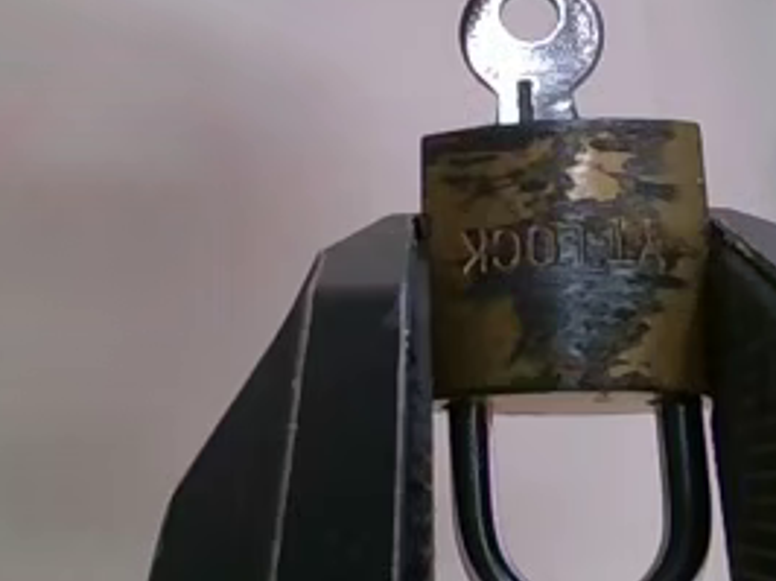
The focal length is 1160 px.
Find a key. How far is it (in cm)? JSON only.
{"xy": [532, 39], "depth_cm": 9.9}
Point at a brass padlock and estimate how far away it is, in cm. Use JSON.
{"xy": [567, 261], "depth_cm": 8.9}
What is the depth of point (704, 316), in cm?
8.8
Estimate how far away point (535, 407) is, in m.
0.091
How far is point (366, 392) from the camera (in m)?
0.072
